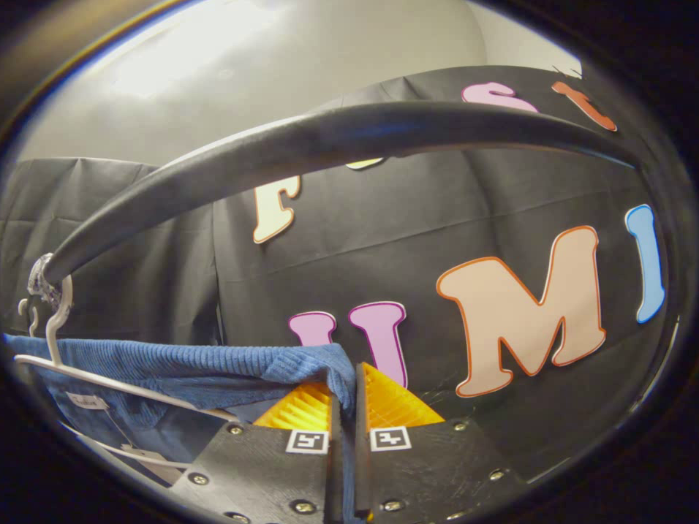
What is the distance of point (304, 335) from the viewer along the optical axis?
21.57 inches

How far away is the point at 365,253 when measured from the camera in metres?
0.505

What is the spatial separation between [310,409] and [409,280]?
39.4cm

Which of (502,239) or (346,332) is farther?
(346,332)

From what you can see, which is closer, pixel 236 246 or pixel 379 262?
pixel 379 262

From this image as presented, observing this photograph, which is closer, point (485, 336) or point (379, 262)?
point (485, 336)

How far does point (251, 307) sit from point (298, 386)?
62.0 cm

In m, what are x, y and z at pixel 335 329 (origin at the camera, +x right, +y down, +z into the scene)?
(-0.030, 0.176, 0.511)

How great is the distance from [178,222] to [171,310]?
14.52 inches

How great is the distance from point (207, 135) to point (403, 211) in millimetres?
1078

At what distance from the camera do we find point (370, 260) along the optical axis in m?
0.498

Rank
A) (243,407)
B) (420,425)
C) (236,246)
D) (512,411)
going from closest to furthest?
(420,425), (243,407), (512,411), (236,246)

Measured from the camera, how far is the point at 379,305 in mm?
459

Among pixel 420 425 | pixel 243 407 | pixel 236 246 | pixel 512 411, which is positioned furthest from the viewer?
pixel 236 246

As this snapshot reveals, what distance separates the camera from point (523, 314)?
1.081 ft

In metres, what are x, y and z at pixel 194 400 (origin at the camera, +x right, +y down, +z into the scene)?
(-0.101, 0.102, 0.101)

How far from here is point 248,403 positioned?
109mm

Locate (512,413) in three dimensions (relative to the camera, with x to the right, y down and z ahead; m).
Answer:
(0.353, 0.360, 0.299)

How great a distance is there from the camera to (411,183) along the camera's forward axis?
481 millimetres

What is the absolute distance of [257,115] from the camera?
817 millimetres

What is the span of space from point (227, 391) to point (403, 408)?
103 mm

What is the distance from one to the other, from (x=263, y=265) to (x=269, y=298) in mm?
112

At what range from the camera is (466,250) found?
0.406 meters
